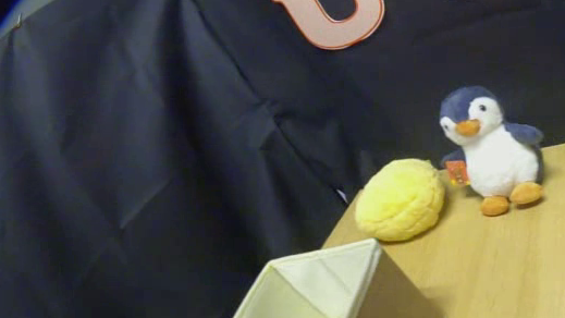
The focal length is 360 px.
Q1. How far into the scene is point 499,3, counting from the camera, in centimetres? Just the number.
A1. 55.5

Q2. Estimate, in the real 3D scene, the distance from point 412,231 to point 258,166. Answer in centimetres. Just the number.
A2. 60.0

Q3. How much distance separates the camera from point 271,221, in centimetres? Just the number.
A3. 106.6

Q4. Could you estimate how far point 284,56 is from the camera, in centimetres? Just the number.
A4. 98.6

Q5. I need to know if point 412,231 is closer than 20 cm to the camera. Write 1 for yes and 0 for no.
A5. 0

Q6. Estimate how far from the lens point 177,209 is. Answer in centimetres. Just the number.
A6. 95.0

